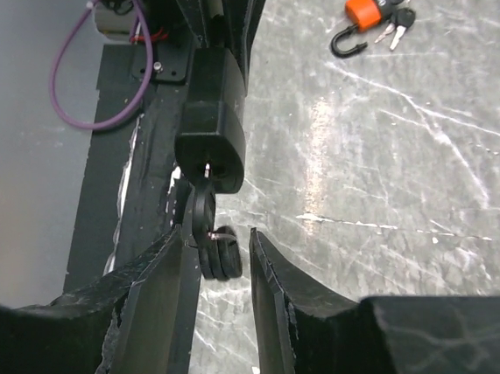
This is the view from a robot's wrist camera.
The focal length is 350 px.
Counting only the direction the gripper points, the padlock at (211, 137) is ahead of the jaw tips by 2.1 cm.
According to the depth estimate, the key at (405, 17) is 42.2 cm from the camera.
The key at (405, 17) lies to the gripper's right.
